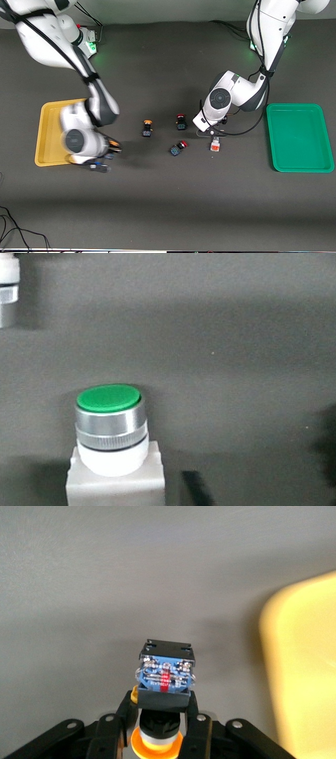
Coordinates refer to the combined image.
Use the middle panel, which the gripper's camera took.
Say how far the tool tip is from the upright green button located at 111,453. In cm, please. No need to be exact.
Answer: Looks like 3 cm.
